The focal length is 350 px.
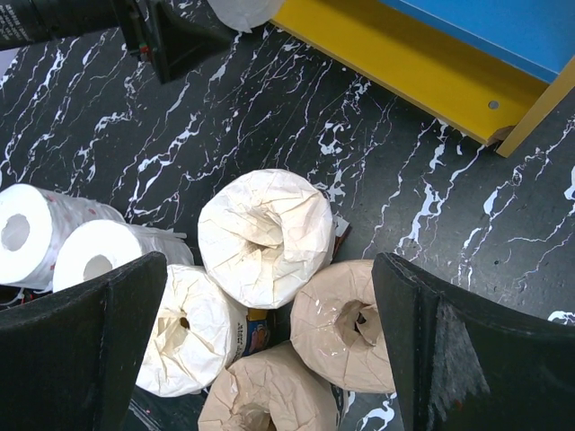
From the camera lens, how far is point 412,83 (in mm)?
391

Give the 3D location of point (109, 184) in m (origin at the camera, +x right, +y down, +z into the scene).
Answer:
(-0.252, -0.048, 0.495)

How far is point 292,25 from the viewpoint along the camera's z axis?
0.447m

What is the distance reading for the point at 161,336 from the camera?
30.3 cm

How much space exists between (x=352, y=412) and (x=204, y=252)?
226 mm

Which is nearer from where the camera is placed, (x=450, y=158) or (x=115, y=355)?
(x=115, y=355)

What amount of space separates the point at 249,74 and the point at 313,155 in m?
0.147

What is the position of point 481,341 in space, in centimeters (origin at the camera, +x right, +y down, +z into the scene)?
(3.8, 2.4, 7.0)

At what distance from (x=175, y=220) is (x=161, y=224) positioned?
22 millimetres

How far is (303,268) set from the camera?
27.7 centimetres

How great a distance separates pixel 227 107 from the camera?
464 mm

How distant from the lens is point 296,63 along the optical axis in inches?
17.62

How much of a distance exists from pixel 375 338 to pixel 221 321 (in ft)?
0.411

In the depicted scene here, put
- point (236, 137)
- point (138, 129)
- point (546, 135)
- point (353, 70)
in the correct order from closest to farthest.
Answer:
point (546, 135) < point (353, 70) < point (236, 137) < point (138, 129)

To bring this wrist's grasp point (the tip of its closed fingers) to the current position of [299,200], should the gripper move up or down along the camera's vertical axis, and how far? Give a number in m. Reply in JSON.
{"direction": "up", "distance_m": 0.031}

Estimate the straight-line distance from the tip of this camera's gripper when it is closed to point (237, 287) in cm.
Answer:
14.8

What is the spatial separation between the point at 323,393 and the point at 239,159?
0.286 m

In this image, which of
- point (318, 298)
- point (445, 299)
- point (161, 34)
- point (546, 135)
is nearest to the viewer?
point (445, 299)

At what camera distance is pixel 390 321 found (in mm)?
126

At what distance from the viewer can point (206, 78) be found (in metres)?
0.481

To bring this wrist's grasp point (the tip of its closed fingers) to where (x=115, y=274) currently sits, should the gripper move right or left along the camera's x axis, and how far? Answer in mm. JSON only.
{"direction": "left", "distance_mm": 46}

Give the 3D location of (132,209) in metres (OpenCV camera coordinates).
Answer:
(-0.211, -0.012, 0.477)

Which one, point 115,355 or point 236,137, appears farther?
point 236,137

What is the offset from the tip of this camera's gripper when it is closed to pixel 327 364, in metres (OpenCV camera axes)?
(0.038, 0.092, 0.115)

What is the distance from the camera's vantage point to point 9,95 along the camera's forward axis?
0.585 metres

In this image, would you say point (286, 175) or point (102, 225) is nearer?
point (286, 175)

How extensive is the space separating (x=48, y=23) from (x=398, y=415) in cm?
47.5
